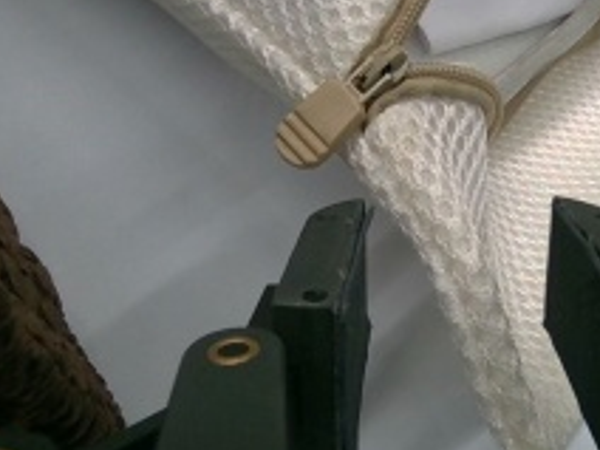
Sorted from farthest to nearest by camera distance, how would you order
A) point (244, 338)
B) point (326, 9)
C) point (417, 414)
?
point (417, 414) > point (326, 9) > point (244, 338)

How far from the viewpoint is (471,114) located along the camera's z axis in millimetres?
92

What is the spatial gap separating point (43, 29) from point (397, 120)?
13.6 centimetres

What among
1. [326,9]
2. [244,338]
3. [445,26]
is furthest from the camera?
[445,26]

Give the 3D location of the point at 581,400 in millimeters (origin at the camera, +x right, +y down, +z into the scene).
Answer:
(39, 24, 81)

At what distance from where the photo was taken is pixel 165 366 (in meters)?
0.13

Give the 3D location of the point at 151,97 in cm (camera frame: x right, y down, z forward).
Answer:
(-3.9, -3.5, 17.4)

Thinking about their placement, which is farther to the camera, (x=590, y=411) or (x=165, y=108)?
(x=165, y=108)

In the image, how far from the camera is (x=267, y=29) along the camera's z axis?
0.352 feet

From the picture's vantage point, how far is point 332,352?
7.2 cm

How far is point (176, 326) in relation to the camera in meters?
0.14

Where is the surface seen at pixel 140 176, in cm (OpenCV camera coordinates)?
(-3.9, -1.2, 16.1)

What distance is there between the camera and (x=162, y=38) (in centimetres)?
18.4

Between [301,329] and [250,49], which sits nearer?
[301,329]

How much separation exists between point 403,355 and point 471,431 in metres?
0.02

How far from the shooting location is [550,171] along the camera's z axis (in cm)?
15.7

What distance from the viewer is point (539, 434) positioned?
0.307 ft

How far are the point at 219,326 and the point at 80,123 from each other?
0.227ft

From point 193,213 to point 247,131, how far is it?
28 millimetres

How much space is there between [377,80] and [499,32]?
108mm

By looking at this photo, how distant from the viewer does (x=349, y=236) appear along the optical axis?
8.8 centimetres
